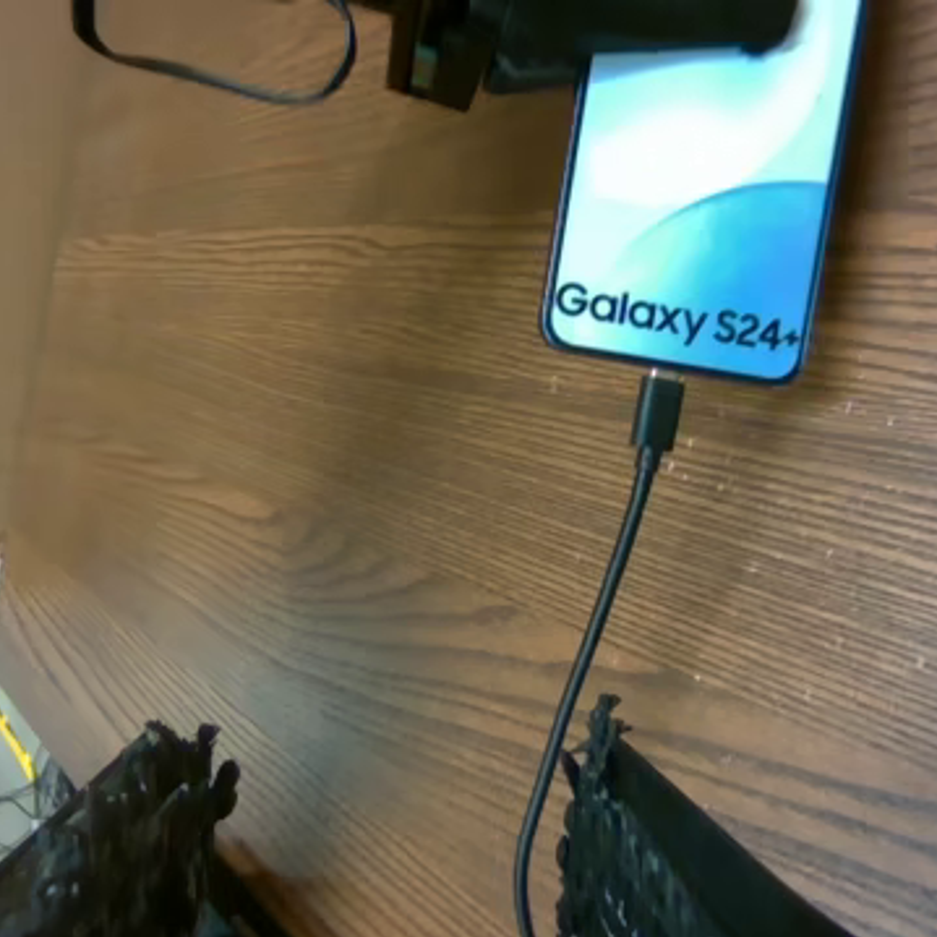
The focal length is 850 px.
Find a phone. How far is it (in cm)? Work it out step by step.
Location: (711, 129)
Endpoints: (668, 369), (723, 50)
Size in the image = √((723 − 668)² + (369 − 50)²) = 324 px
True size ≈ 9.2 cm
Distance from the camera = focal length × true size / size in the image = 850 × 9.2 / 324 = 24.1 cm
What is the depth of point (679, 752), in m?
0.290
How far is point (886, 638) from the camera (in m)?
0.247
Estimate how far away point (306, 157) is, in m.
0.510
